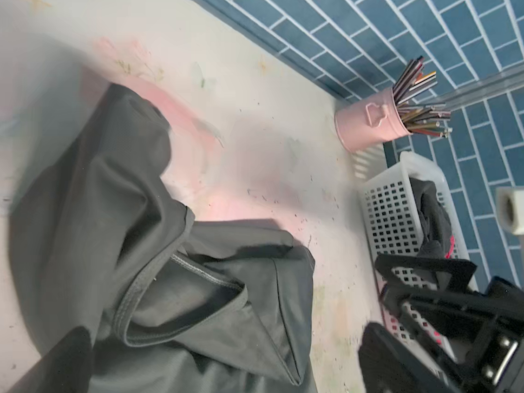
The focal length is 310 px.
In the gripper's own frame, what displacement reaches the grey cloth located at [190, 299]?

The gripper should go 0.028m to the left, 0.145m down and 0.136m forward.

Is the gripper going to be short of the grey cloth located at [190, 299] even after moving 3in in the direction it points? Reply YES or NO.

YES.

